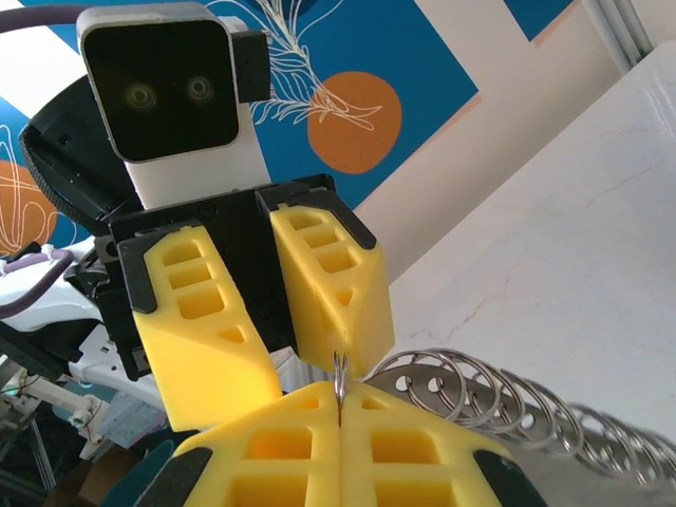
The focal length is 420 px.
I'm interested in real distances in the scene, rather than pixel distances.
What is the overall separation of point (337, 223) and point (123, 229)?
7.3 centimetres

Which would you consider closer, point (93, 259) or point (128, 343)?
point (128, 343)

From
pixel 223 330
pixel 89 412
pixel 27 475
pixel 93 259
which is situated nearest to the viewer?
pixel 223 330

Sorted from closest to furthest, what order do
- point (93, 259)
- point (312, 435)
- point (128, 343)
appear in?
point (312, 435) < point (128, 343) < point (93, 259)

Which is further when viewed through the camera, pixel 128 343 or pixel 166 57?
pixel 128 343

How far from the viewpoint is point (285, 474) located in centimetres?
5.9

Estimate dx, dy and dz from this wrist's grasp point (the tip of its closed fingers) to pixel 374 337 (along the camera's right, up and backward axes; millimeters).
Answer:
(9, 12, -15)

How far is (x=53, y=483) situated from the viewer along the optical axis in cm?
297.4

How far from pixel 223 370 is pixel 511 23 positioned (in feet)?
2.481

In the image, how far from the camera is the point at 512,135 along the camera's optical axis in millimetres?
732

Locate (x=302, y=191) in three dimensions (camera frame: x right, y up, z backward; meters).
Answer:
(-0.012, 0.023, -0.156)

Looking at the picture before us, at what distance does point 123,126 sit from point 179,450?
4.43 inches

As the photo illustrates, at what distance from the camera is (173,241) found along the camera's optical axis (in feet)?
0.416

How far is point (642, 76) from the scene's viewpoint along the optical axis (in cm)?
62.0

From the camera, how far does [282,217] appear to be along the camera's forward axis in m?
0.140

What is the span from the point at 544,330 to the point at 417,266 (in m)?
0.283

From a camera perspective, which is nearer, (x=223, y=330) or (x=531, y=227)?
(x=223, y=330)

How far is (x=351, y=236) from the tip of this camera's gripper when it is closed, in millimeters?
54

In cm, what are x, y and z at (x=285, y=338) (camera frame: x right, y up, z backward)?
(-2.1, -3.5, -17.1)

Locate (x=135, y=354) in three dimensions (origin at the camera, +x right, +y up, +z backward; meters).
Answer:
(-0.075, -0.038, -0.155)

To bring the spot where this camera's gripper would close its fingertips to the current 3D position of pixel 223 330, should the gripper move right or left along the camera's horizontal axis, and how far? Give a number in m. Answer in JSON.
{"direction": "left", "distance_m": 0.028}

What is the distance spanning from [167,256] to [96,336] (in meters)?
0.380

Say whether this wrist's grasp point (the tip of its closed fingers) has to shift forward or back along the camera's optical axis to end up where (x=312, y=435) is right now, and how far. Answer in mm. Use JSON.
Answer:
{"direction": "back", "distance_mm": 24}

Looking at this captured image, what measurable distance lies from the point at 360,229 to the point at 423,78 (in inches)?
24.36

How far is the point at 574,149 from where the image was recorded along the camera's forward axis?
619 millimetres

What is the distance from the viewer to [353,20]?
62.5 centimetres

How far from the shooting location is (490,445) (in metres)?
0.065
